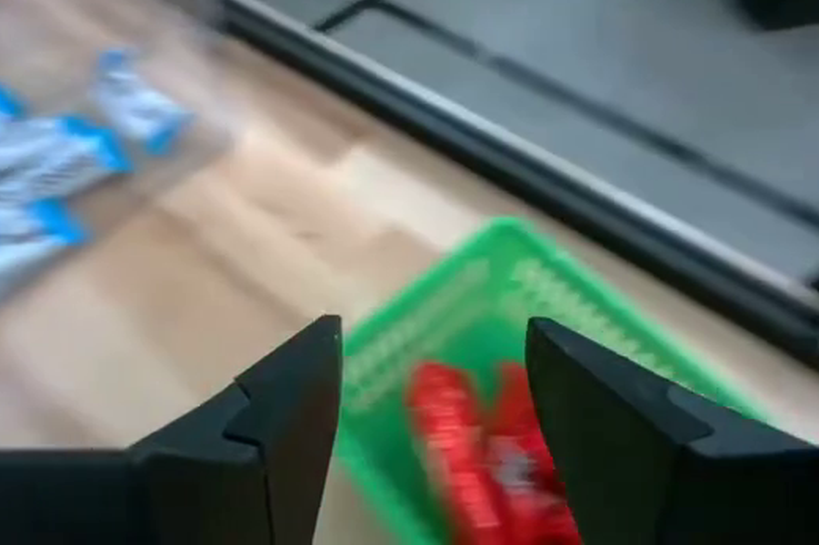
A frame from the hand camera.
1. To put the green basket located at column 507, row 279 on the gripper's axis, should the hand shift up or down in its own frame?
down
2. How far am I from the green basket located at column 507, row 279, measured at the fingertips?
11.8 centimeters
